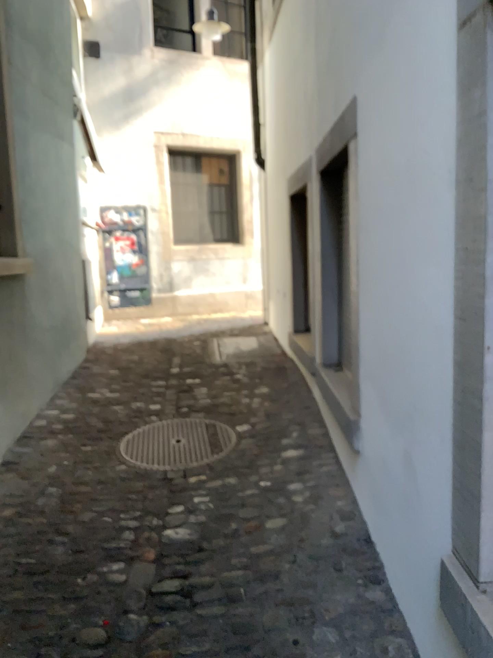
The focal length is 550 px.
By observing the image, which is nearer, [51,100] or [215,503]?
[215,503]

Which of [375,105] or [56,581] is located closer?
[375,105]

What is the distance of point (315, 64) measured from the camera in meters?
3.02

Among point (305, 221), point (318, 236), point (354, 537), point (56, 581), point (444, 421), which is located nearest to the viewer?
point (444, 421)

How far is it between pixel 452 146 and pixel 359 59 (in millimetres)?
1037

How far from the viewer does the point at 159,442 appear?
3.25 m

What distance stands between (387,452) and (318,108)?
198cm

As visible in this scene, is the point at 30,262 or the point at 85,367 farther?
the point at 85,367

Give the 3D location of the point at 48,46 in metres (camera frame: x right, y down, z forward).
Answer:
(-1.55, -2.19, 4.31)

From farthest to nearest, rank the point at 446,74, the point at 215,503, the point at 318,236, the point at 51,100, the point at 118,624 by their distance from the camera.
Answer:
the point at 51,100, the point at 318,236, the point at 215,503, the point at 118,624, the point at 446,74

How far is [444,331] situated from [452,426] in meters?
0.22

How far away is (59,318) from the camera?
4.27 metres

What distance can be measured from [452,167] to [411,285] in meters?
0.40

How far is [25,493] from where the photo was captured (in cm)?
266

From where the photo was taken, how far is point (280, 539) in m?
2.20

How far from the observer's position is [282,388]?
409 cm

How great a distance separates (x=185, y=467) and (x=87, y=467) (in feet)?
1.71

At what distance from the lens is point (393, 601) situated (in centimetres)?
180

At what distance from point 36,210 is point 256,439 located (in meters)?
2.26

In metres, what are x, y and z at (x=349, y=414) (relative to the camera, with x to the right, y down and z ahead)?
(0.45, 0.38, 2.45)

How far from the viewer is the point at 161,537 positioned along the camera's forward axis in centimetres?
228

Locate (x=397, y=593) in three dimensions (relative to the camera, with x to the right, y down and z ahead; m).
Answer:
(0.48, 0.86, 1.78)

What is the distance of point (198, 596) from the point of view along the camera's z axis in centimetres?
190
